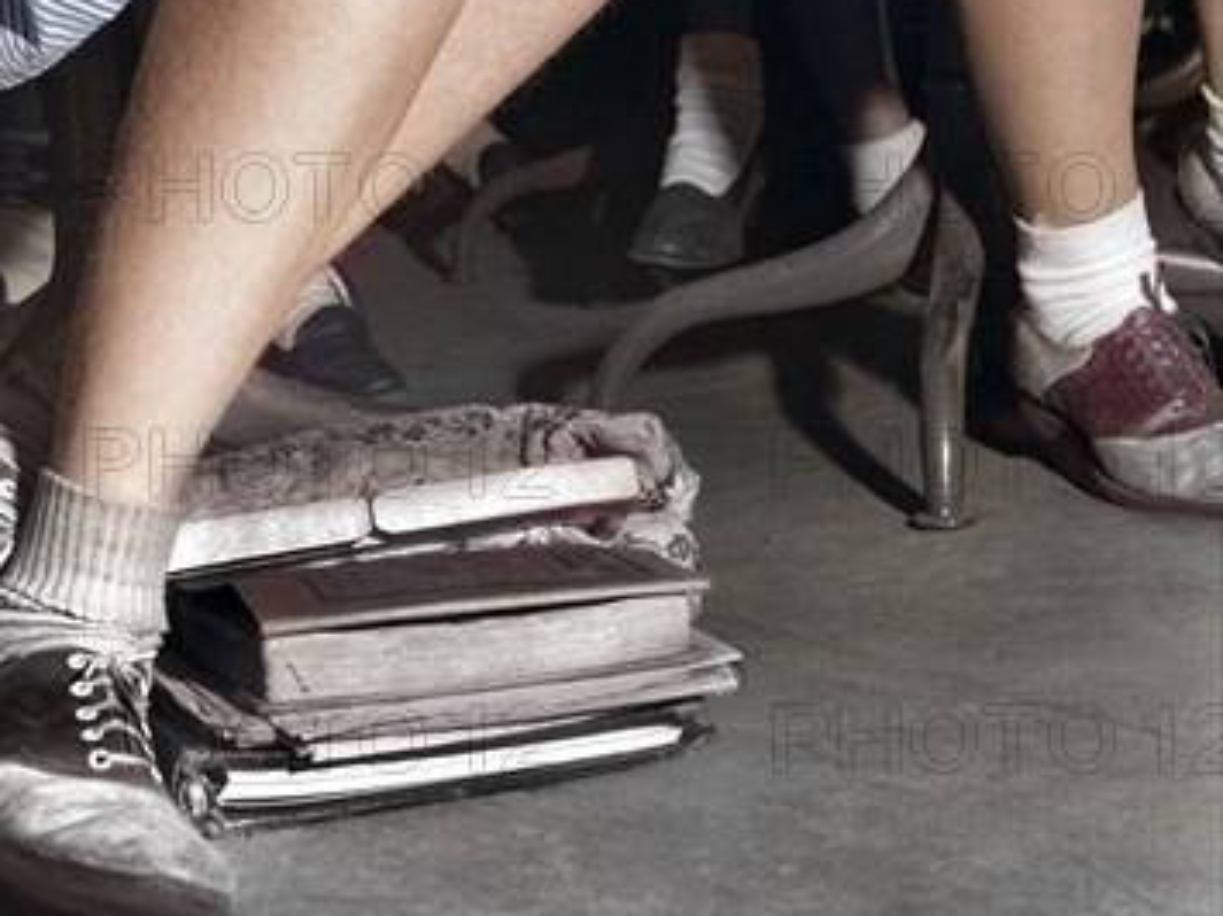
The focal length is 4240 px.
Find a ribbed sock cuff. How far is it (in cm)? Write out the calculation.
Pixel: (94, 556)
Endpoints: (22, 528), (163, 583)
Apparent span = √((163 − 22)² + (583 − 528)²) = 151 px
Real span ≈ 6.2 cm
Distance from the camera = focal length × real span ÷ apparent span = 4240 × 6.2 ÷ 151 = 174.1 cm
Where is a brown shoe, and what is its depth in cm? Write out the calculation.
Pixel: (1128, 411)
Endpoints: (1014, 328), (1221, 480)
Apparent span = √((1221 − 1014)² + (480 − 328)²) = 257 px
Real span ≈ 13.1 cm
Distance from the camera = focal length × real span ÷ apparent span = 4240 × 13.1 ÷ 257 = 216.1 cm
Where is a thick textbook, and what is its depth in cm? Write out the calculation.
Pixel: (435, 621)
Endpoints: (180, 642), (697, 600)
Apparent span = √((697 − 180)² + (642 − 600)²) = 519 px
Real span ≈ 22.3 cm
Distance from the camera = focal length × real span ÷ apparent span = 4240 × 22.3 ÷ 519 = 182.2 cm
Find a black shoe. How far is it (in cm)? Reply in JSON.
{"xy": [67, 793], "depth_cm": 164.9}
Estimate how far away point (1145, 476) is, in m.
2.164
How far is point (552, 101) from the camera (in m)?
3.264
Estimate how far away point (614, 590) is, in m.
1.830
